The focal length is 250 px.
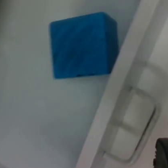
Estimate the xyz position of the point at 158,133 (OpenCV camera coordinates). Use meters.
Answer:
(0.069, 0.047, 0.233)

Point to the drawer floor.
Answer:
(25, 115)

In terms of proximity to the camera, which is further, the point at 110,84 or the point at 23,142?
the point at 23,142

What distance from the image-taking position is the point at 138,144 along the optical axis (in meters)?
0.242

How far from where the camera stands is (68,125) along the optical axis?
275 mm

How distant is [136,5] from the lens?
0.800 feet

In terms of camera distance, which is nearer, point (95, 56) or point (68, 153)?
point (95, 56)

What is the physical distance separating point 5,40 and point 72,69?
0.123 meters

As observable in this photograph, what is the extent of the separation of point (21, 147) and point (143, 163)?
144mm

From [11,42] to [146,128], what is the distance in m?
0.177

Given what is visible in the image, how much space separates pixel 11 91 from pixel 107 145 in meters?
0.134

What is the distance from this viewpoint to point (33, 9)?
282 millimetres

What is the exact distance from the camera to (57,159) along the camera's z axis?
0.278 m

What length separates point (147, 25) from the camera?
173 millimetres

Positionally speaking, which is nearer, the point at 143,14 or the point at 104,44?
the point at 143,14

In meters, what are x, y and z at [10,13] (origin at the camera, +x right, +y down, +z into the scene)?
(-0.085, -0.081, 0.287)

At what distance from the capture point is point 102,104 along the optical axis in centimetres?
18.9

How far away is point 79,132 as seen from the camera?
0.880ft
